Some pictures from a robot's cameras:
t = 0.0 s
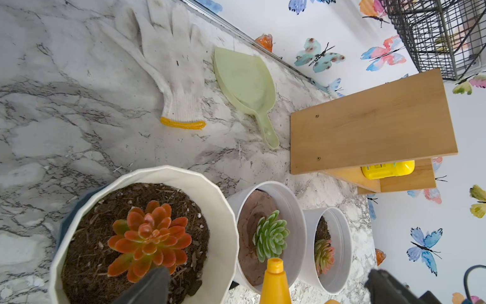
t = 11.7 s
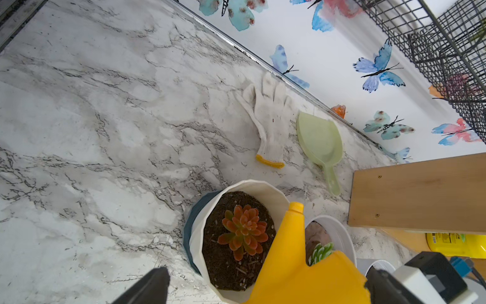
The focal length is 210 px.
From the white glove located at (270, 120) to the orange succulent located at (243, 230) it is 263 millimetres.
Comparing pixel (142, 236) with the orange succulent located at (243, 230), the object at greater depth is pixel (142, 236).
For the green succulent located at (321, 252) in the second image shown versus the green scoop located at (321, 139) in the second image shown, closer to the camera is the green succulent.
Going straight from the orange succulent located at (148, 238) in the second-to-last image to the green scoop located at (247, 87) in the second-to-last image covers 341 millimetres.
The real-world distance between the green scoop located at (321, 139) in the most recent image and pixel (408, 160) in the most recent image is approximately 472 millimetres.
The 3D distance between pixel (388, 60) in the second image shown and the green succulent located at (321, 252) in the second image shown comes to 424 millimetres.
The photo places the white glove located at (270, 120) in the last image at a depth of 468 millimetres.
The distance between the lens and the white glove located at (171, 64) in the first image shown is 345 millimetres.
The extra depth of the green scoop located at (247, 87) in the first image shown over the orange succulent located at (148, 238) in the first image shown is 266 millimetres.
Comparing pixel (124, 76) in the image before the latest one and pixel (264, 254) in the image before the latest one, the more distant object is pixel (124, 76) in the image before the latest one.
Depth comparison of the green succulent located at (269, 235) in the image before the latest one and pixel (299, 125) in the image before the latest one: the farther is pixel (299, 125) in the image before the latest one.
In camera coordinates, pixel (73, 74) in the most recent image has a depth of 340 millimetres.
